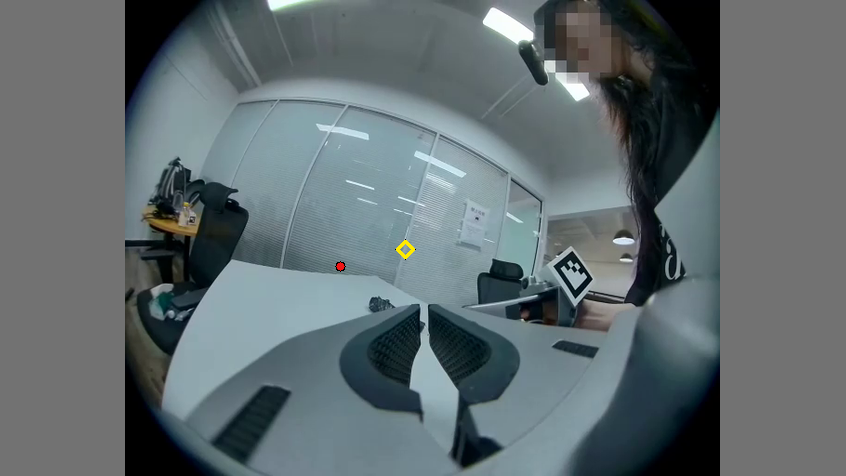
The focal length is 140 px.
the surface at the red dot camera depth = 1.09 m
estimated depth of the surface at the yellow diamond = 1.25 m
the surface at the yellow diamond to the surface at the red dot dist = 0.59 m
